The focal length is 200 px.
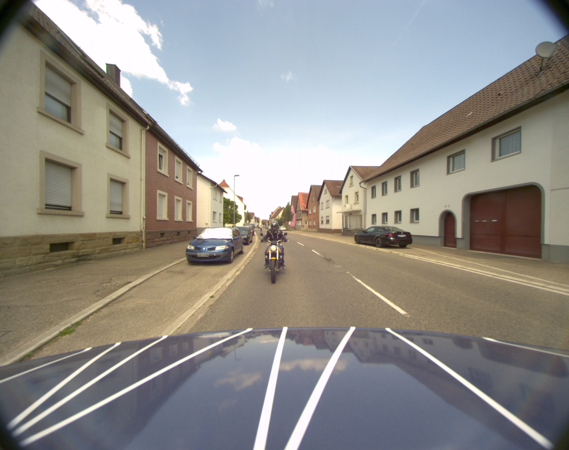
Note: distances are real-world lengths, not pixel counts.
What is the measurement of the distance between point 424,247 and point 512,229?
4539 millimetres

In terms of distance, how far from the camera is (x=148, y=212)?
37.4 feet

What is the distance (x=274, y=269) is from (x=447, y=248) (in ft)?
39.0

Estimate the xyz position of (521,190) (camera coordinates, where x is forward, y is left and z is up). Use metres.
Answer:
(8.39, -9.91, 1.54)

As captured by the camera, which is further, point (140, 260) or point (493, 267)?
point (140, 260)

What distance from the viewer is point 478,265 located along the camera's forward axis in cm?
745

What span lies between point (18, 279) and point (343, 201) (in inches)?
1082

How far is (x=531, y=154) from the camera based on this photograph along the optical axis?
7.80 meters

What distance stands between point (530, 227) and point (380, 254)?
5.71 metres

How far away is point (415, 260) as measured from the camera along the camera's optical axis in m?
8.76

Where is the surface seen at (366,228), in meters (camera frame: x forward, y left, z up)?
(21.74, -8.74, -0.11)

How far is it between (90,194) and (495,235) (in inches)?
689

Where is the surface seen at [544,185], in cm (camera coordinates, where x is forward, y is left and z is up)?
(741, -959, 155)

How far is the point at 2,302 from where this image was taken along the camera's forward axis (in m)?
3.96

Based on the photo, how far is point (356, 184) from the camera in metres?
23.9

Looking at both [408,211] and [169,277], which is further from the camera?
[408,211]

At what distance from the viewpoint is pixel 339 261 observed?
29.4 ft

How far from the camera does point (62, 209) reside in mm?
6698

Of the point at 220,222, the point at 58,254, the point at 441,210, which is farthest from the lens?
the point at 220,222

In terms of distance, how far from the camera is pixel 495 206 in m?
9.47

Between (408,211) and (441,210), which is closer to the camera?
(441,210)

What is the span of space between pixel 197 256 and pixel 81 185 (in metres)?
4.91

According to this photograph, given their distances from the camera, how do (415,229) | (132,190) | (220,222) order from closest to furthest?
(132,190)
(415,229)
(220,222)
